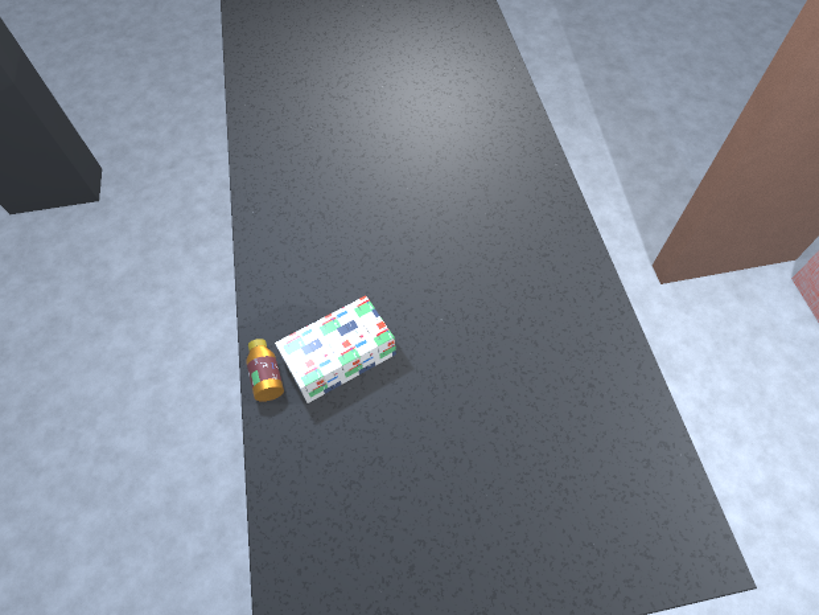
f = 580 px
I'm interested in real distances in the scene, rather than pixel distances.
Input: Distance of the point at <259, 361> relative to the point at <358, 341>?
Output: Roughly 0.165 metres.
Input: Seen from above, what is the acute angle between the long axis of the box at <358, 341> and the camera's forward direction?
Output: Roughly 61°.
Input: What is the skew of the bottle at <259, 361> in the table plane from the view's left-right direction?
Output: Roughly 71°.
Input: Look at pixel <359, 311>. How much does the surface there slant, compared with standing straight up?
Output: Roughly 90°.
